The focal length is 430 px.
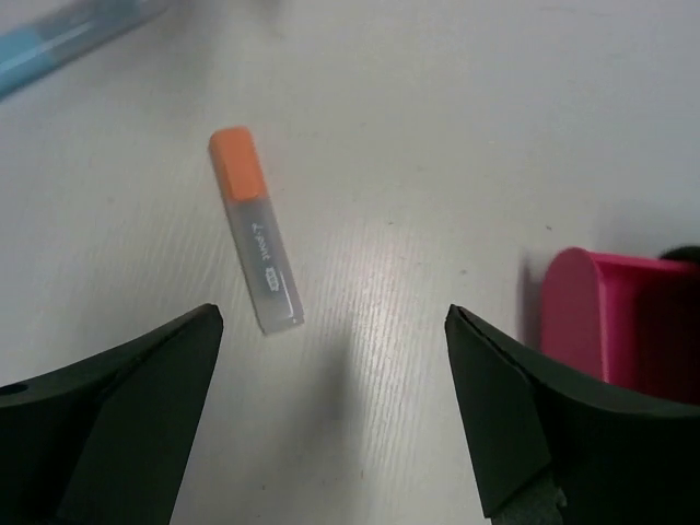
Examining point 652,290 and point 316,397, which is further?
point 652,290

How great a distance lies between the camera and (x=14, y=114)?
9.22 inches

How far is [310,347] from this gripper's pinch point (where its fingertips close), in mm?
94

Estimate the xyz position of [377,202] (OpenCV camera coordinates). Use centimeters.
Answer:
(1.7, -4.0, 25.9)

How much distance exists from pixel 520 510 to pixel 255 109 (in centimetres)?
24.2

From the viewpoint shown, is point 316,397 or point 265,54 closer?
point 316,397

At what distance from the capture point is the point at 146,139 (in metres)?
0.24

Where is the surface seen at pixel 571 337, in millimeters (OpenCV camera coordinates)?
(118, 36, 226)

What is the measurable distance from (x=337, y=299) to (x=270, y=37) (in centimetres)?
17.0

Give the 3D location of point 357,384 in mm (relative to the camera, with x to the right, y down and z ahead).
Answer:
(4, 64, 238)

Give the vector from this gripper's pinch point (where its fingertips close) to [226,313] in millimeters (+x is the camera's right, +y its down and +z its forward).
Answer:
(-61, 8, 84)

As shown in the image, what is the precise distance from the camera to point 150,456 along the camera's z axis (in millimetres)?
100

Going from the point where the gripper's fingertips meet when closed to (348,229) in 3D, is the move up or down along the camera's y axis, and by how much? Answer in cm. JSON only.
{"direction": "up", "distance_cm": 4.0}

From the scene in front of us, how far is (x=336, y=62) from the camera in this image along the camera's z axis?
0.27 meters

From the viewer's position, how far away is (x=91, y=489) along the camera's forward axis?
77mm

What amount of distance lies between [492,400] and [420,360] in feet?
0.48

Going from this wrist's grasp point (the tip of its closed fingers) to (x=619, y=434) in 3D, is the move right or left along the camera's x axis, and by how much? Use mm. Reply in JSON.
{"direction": "right", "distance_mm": 41}

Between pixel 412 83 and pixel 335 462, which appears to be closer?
pixel 335 462

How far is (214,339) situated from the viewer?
0.15 meters

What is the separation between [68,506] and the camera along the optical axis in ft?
0.24

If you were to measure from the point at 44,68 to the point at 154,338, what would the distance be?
21.8cm

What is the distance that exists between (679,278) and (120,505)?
285 mm

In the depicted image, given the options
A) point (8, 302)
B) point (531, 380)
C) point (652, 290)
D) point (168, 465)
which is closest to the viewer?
point (531, 380)

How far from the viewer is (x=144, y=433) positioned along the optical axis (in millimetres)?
97

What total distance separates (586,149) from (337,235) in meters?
0.18

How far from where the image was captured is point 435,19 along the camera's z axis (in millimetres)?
290

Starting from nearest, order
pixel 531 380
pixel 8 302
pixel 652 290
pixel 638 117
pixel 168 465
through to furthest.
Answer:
1. pixel 531 380
2. pixel 168 465
3. pixel 8 302
4. pixel 652 290
5. pixel 638 117
